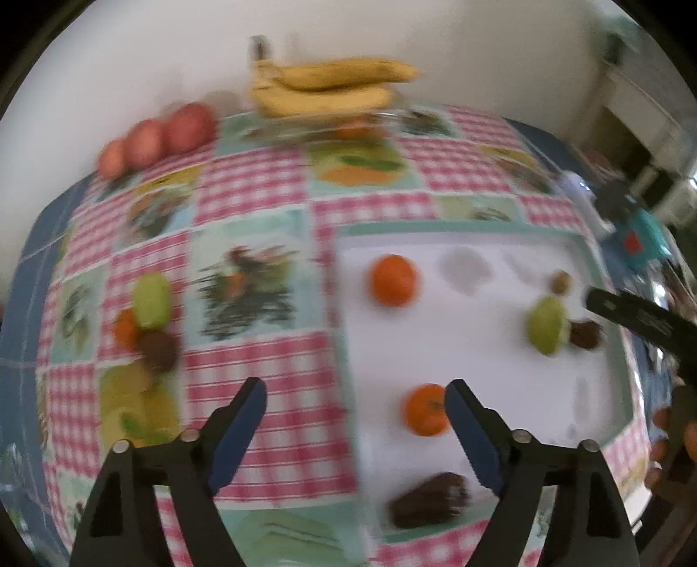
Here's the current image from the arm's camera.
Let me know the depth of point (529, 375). 188 millimetres.
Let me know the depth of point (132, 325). 166 millimetres.
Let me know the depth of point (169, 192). 245 millimetres.
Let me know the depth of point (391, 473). 160 millimetres.
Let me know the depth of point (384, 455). 165 millimetres.
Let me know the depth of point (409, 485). 157 millimetres.
